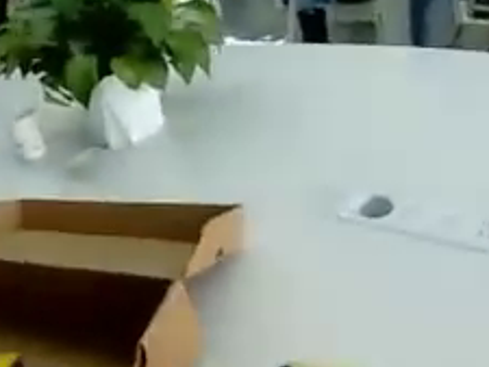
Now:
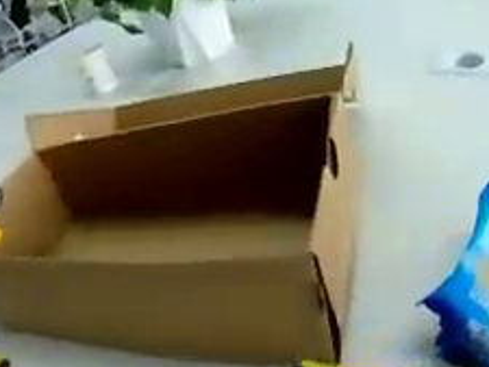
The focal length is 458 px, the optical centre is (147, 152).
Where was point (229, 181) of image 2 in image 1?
[85, 320]
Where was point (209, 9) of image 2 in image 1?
[137, 94]
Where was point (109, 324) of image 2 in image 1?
out of view
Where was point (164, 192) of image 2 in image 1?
[32, 312]
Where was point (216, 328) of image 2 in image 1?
out of view
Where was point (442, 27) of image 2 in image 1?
[367, 152]
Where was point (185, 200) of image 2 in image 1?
[51, 324]
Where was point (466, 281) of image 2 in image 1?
out of view
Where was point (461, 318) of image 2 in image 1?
out of view
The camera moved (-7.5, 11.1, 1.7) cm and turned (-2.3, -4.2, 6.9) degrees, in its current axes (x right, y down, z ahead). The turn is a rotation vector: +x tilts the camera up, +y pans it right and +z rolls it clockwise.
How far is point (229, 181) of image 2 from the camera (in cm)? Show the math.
Match in image 1: (85, 320)
Lens distortion: too large to triangulate
Depth ≈ 36.5 cm
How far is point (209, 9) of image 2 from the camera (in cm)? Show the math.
Match in image 1: (137, 94)
Lens distortion: too large to triangulate
Depth ≈ 73.1 cm
